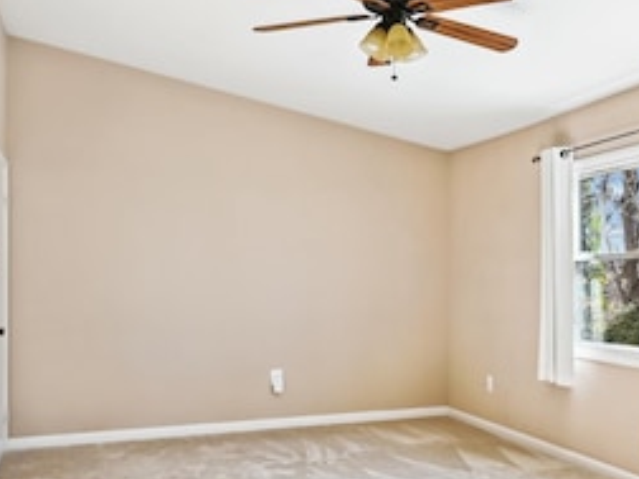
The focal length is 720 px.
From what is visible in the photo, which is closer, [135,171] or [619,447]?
[619,447]

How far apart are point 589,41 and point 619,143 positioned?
799mm

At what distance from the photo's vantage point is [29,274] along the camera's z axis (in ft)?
18.3

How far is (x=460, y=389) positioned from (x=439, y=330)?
0.57 meters

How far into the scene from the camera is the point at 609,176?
4.47 meters

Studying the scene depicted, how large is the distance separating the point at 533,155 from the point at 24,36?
11.9ft

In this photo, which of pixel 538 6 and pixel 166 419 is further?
pixel 166 419

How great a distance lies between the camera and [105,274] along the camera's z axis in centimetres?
573

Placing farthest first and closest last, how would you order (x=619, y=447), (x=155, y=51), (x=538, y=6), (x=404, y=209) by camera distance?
(x=404, y=209) > (x=155, y=51) > (x=619, y=447) > (x=538, y=6)

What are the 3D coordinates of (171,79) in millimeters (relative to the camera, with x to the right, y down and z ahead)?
(-1050, -1192, 5966)

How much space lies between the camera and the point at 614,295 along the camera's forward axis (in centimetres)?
433

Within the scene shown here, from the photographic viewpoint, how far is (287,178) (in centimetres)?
617

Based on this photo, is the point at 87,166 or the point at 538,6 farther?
the point at 87,166

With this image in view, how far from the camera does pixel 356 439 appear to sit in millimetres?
5494

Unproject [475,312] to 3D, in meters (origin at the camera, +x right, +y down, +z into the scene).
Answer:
(1.35, 0.63, 5.99)

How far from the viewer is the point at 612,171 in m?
4.43

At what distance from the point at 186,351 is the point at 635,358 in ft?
11.1

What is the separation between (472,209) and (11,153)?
11.3 feet

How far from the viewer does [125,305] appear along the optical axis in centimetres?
575

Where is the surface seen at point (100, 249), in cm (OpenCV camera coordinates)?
(-152, 10, 573)

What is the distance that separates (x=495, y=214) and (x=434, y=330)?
1321mm

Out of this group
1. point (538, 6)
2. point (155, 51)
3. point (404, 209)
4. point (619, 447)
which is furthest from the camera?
point (404, 209)

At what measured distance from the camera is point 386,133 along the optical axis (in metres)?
6.36
